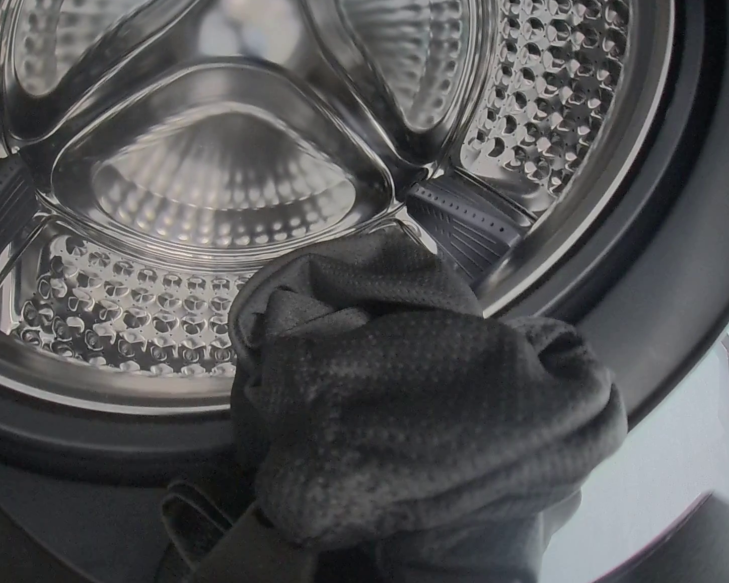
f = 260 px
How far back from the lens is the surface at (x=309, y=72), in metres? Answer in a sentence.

The camera sees the surface at (x=309, y=72) at a depth of 0.185m.

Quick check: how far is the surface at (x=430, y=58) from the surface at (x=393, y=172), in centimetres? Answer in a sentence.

The actual distance between the surface at (x=430, y=58) and the surface at (x=393, y=172) is close to 14.0cm.

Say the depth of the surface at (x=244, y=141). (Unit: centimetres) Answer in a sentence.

The surface at (x=244, y=141) is at a depth of 21.6cm.

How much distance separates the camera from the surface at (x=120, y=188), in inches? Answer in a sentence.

The estimated depth of the surface at (x=120, y=188) from the camera is 7.4in.

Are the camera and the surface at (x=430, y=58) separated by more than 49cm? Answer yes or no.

no

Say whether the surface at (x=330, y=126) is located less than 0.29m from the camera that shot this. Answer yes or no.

yes

